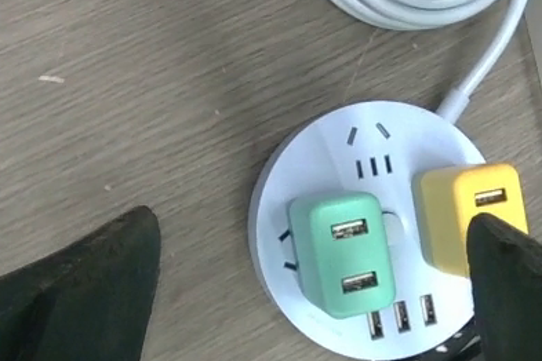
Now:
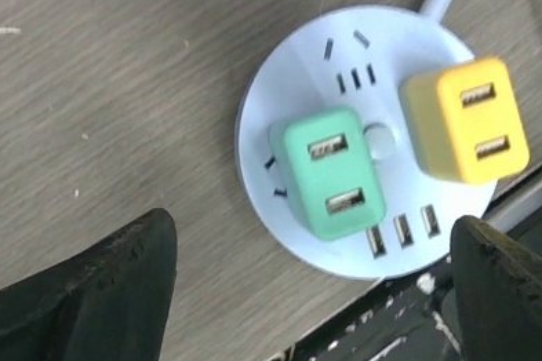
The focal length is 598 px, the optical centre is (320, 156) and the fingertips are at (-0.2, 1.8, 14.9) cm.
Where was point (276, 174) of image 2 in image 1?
[289, 247]
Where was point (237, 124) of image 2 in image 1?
[256, 195]
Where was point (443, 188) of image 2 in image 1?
[445, 279]
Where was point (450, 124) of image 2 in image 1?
[462, 221]
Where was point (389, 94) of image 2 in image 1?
[403, 185]
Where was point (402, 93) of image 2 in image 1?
[415, 185]
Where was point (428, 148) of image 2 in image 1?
[435, 240]
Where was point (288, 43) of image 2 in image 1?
[316, 126]
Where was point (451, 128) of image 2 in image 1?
[462, 225]
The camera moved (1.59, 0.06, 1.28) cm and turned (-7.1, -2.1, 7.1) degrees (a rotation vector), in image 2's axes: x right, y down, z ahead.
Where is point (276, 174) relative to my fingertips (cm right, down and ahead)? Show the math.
Same point in image 1: (289, 247)
Lens distortion: small
Without the rotation = (289, 247) rotated by (7.1, 2.1, -7.1) degrees = (318, 174)
Disparity in x = 318 − 276 = 42 px
Pixels from centre = 318 − 320 = -2 px
Depth = (focal length × move right − pixels from centre × move ahead) ÷ disparity = (598 × 1.59 − (-2) × 1.28) ÷ 42 = (950.82 − (-2.56)) ÷ 42 = 953.38 ÷ 42 = 22.7 cm
Right of the camera = (x − centre x) × depth ÷ focal length = (276 − 320) × 22.7 ÷ 598 = -1.7 cm
Down from the camera = (y − centre y) × depth ÷ focal length = (174 − 156) × 22.7 ÷ 598 = 0.7 cm
From the fingertips = (right, down, depth) − fingertips = (-1.7, 0.7, 22.7) − (-0.2, 1.8, 14.9) = (-1.5, -1.1, 7.8) cm
Between the fingers? no
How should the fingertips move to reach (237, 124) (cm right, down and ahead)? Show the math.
Same point in image 1: (256, 195)
Lens distortion: small
Without the rotation = (256, 195) rotated by (7.1, 2.1, -7.1) degrees = (279, 127)
Disparity in x = 279 − 237 = 42 px
Pixels from centre = 279 − 320 = -41 px
Depth = (focal length × move right − pixels from centre × move ahead) ÷ disparity = (598 × 1.59 − (-41) × 1.28) ÷ 42 = (950.82 − (-52.48)) ÷ 42 = 1003.3 ÷ 42 = 23.9 cm
Right of the camera = (x − centre x) × depth ÷ focal length = (237 − 320) × 23.9 ÷ 598 = -3.3 cm
Down from the camera = (y − centre y) × depth ÷ focal length = (124 − 156) × 23.9 ÷ 598 = -1.3 cm
From the fingertips = (right, down, depth) − fingertips = (-3.3, -1.3, 23.9) − (-0.2, 1.8, 14.9) = (-3.1, -3.1, 9.0) cm
Between the fingers? no
